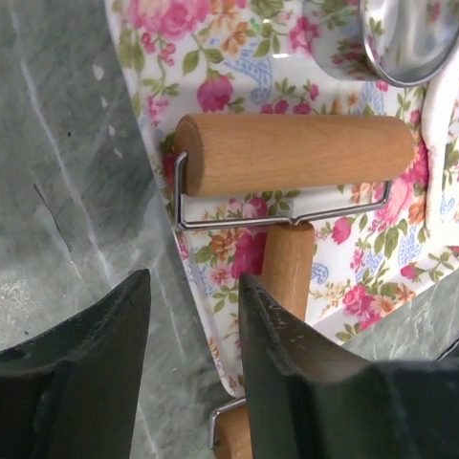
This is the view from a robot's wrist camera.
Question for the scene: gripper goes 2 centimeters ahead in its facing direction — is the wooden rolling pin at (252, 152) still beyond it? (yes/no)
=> Yes.
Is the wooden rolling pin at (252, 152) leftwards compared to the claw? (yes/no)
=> No.
